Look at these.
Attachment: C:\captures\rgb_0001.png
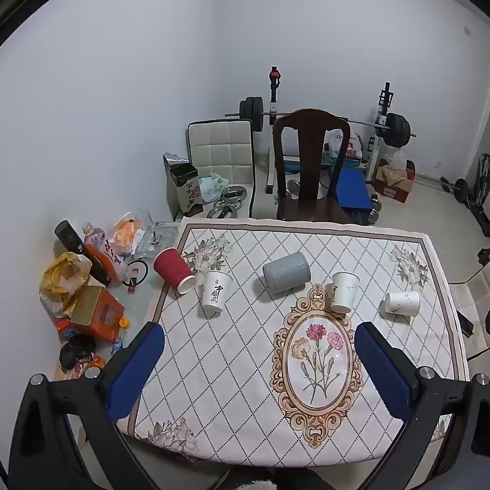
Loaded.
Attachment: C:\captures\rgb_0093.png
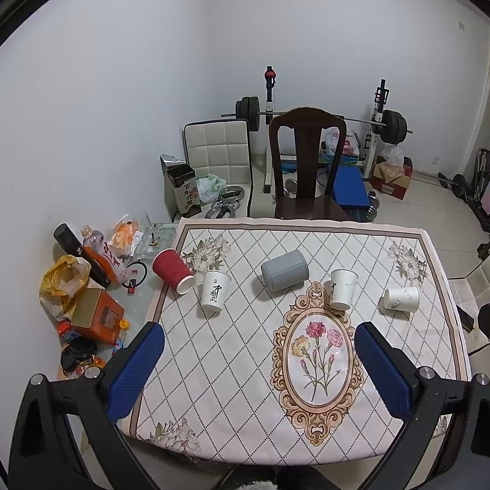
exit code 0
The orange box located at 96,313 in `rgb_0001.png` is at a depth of 44.8 cm.
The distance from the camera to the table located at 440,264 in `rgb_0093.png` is 61.0 cm.
